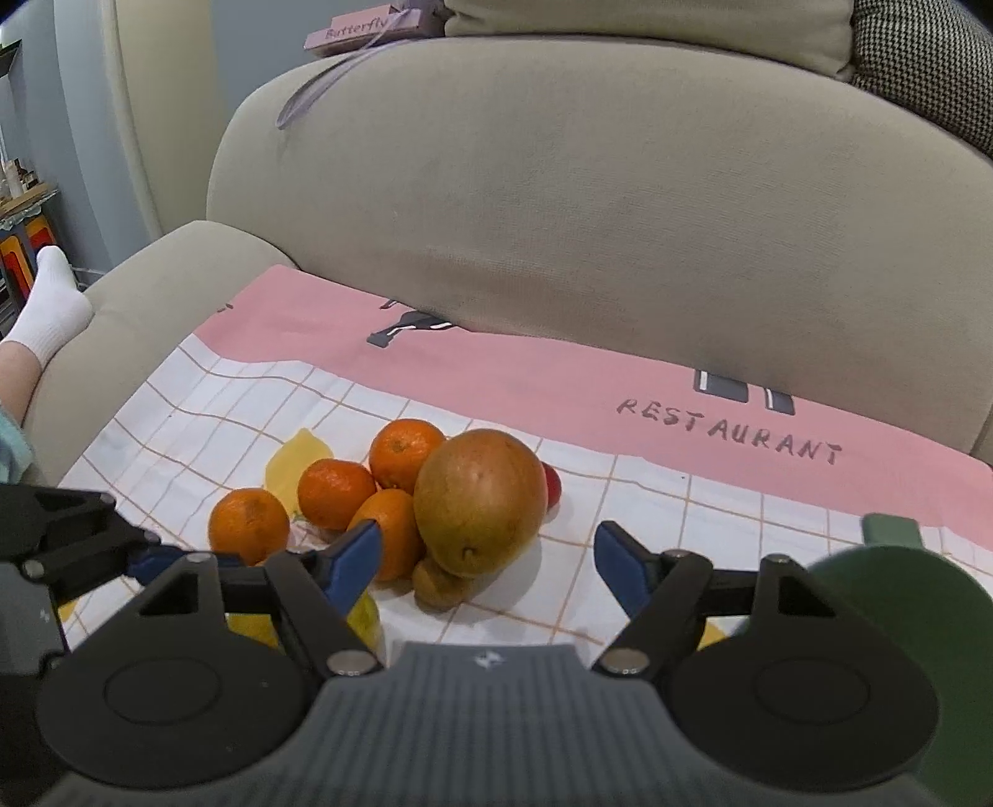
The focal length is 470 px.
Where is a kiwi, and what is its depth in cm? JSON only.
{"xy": [437, 584], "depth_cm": 20.2}
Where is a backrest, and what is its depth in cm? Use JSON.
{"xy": [621, 218], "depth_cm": 32.8}
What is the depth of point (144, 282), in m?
0.416
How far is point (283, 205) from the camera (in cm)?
46.7
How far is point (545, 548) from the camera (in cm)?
23.1
